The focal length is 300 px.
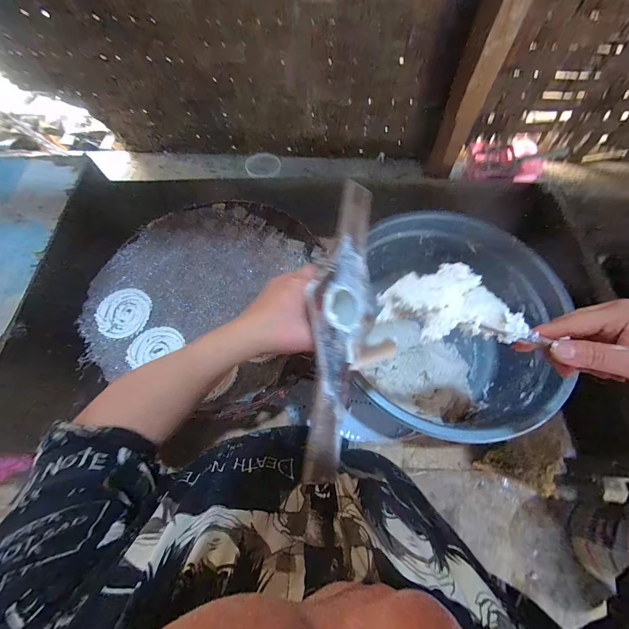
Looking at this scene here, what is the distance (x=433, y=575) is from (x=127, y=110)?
0.973 meters

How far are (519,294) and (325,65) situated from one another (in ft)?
1.906

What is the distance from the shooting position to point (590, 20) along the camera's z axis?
1.668ft

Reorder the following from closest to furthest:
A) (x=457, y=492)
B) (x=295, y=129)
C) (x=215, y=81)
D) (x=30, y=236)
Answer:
1. (x=30, y=236)
2. (x=215, y=81)
3. (x=295, y=129)
4. (x=457, y=492)

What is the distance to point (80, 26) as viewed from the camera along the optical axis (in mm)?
548

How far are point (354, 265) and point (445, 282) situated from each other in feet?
0.277

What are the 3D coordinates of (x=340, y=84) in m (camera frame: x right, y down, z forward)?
(0.052, -0.471, 0.609)

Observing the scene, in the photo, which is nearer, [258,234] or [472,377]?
[258,234]

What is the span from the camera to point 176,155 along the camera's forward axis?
0.778 metres

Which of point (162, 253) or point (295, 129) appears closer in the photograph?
point (162, 253)

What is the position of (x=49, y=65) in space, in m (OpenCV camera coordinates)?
(-0.554, -0.520, 0.619)

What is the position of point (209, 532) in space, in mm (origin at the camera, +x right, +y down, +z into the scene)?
(-76, 158, 219)

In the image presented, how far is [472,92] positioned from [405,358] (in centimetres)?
49.5

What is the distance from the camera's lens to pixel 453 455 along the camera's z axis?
0.571 m

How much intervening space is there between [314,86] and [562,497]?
1.567 meters

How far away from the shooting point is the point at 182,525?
220mm

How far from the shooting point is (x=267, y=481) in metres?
0.282

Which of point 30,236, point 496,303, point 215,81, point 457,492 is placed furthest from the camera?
point 457,492

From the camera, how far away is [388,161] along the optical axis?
2.512ft

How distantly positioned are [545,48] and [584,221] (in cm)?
42.5

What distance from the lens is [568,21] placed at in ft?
1.675

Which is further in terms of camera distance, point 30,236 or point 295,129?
point 295,129

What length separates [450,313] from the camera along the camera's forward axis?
0.222 m
